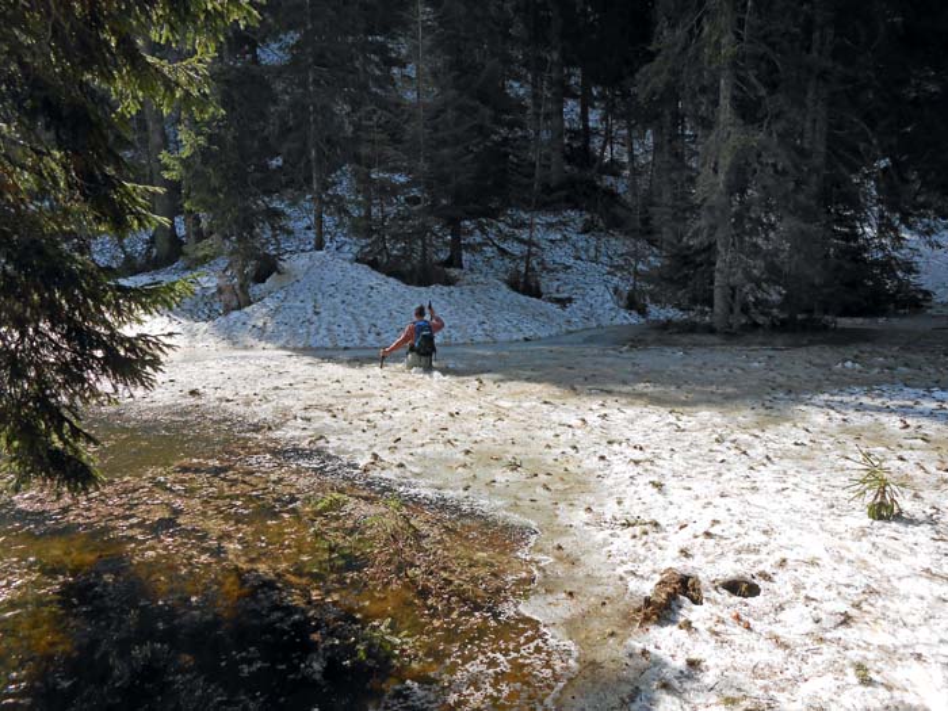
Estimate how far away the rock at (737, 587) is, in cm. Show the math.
Edges: (718, 583), (760, 592)
Actual size ≈ 31.0 cm
Size in pixels = √((760 - 718)² + (592 - 583)²) = 43 px
Focal length ≈ 590 px
Distance from the camera = focal length × actual size / size in pixels = 590 × 31.0 / 43 = 425.3 cm
